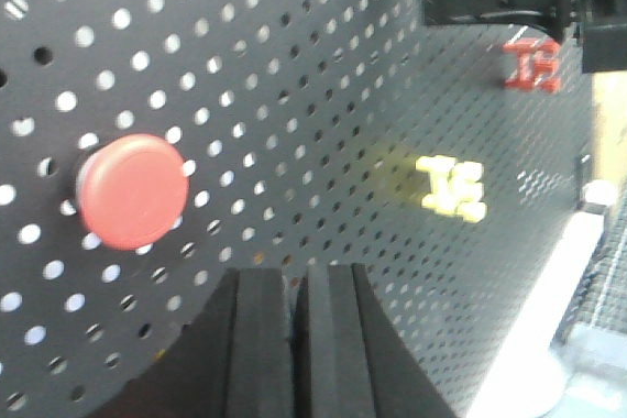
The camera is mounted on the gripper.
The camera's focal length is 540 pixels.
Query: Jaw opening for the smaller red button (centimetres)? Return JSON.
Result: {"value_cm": 4.0}
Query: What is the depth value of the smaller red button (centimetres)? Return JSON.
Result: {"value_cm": 19.4}
